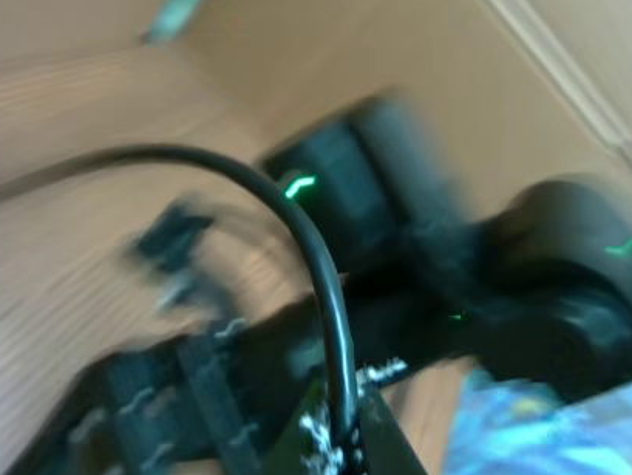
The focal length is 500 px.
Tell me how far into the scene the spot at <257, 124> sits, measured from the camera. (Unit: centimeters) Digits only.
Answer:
89.8
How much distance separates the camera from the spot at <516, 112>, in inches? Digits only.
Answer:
27.4
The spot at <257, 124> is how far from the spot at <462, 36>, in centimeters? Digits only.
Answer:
38.5
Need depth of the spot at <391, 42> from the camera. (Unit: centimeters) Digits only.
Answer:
72.9
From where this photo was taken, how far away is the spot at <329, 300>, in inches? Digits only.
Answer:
3.8
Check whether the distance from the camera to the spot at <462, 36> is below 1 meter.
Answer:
yep
